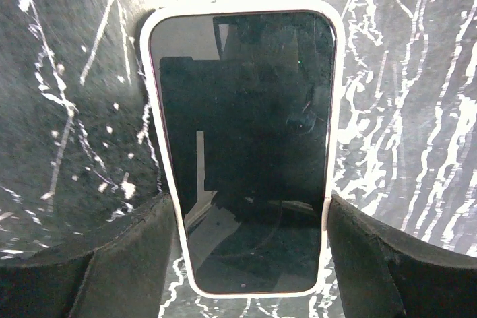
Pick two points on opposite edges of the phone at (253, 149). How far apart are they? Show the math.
Physical size ≈ 7.7 cm
Edge pixels: (160, 149), (335, 149)
Apparent size = 335 - 160 = 175 px
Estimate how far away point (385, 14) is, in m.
0.158
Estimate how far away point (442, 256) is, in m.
0.072
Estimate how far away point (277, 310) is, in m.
0.240
